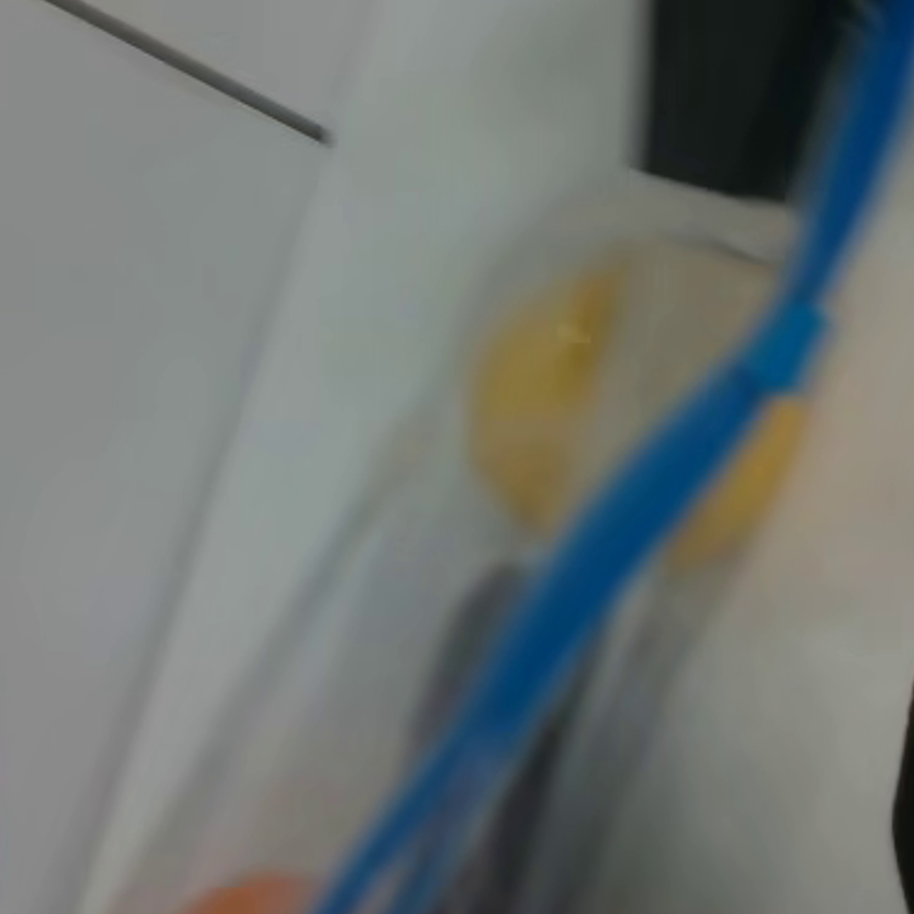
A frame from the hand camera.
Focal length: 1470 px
Do you know how far the fingertips are from the yellow toy at pixel (543, 382)? Answer: The distance from the fingertips to the yellow toy at pixel (543, 382) is 34.1 centimetres.
